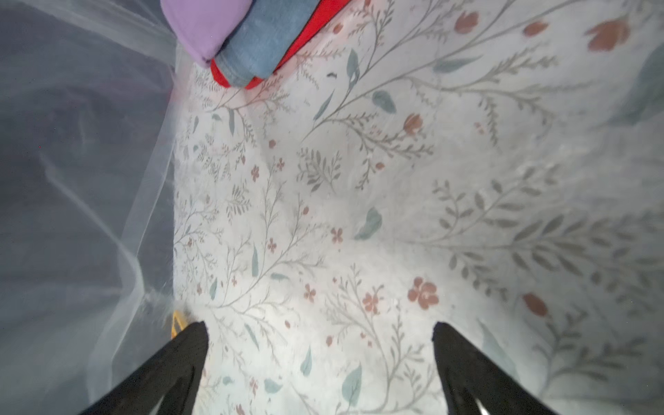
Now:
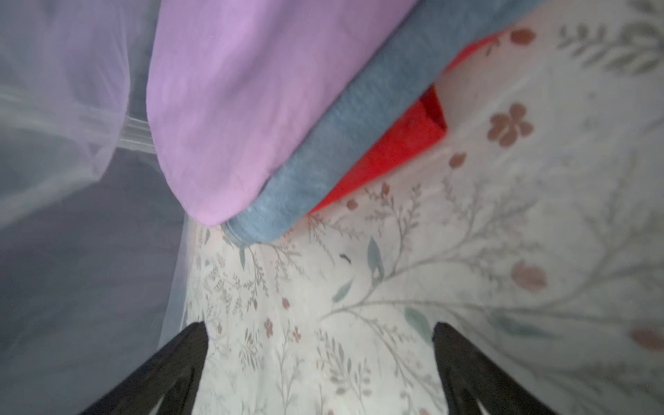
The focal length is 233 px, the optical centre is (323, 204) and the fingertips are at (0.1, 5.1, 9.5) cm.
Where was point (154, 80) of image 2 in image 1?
out of view
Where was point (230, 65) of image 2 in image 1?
out of view
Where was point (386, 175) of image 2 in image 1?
out of view
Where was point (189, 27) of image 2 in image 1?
out of view
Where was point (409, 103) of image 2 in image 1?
out of view
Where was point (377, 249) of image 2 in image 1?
[356, 57]
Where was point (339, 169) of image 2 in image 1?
out of view
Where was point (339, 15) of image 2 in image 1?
out of view
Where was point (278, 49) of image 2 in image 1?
out of view
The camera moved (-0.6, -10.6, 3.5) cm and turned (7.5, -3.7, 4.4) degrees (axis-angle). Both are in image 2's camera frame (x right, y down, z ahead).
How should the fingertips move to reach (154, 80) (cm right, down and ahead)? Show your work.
Match in image 1: out of view, so can't triangulate
Depth by eye ≈ 18.2 cm
Right of the camera ≈ -13.2 cm
Down from the camera ≈ -9.0 cm
From the fingertips = (right, down, depth) − fingertips = (-13.2, -9.0, 18.2) − (0.1, 5.1, 9.5) = (-13.3, -14.1, 8.7) cm
Between the fingers? no
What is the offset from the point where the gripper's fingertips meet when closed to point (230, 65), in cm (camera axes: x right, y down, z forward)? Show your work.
Match in image 1: out of view, so can't triangulate
Depth by eye ≈ 11.1 cm
Right of the camera ≈ -4.4 cm
Down from the camera ≈ -6.2 cm
From the fingertips = (right, down, depth) − fingertips = (-4.4, -6.2, 11.1) − (0.1, 5.1, 9.5) = (-4.5, -11.3, 1.6) cm
Between the fingers? no
